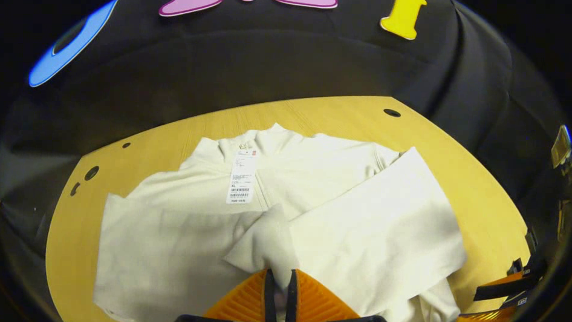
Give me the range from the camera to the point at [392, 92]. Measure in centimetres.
Roughly 59.3 centimetres.
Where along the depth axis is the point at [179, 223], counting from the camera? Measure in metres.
Roughly 0.213 metres.
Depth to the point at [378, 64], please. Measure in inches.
Roughly 18.6 inches.
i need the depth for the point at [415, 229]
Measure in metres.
Roughly 0.188 metres.
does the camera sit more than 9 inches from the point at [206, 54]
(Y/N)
Y.
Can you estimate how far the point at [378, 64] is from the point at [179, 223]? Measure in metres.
Roughly 0.654 metres.
